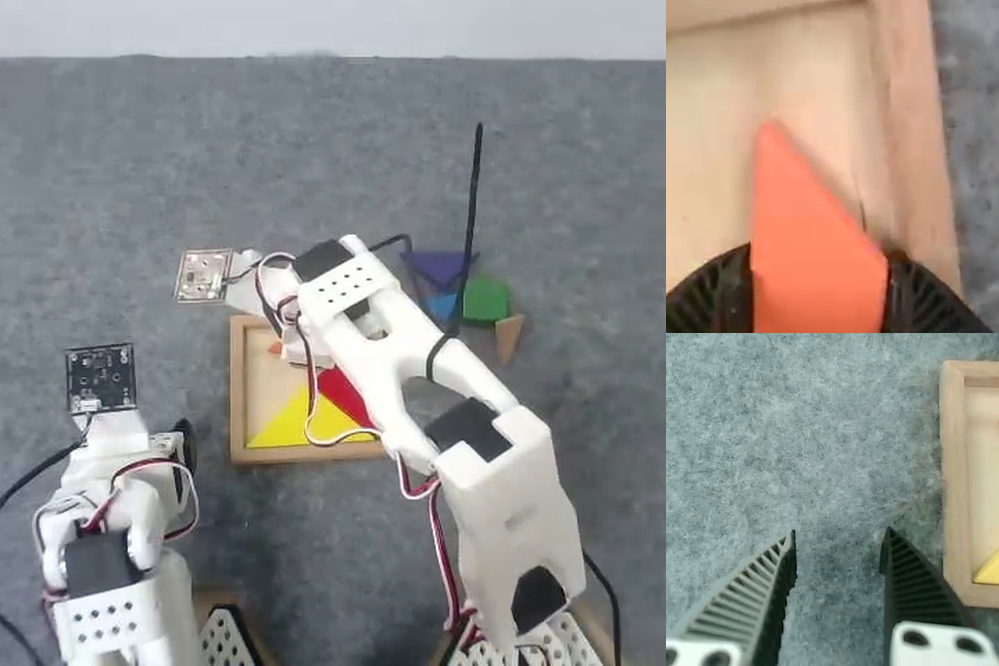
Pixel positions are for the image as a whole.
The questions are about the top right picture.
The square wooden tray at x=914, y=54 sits 4 inches from the camera.
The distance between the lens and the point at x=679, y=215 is 4 inches.
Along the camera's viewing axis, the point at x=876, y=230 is 5 inches out.
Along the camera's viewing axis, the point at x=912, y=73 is 4 inches out.
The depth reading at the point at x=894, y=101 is 4 inches.
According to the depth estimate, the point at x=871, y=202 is 5 inches from the camera.
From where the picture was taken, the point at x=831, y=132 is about 4 inches away.
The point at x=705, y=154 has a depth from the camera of 4 inches.
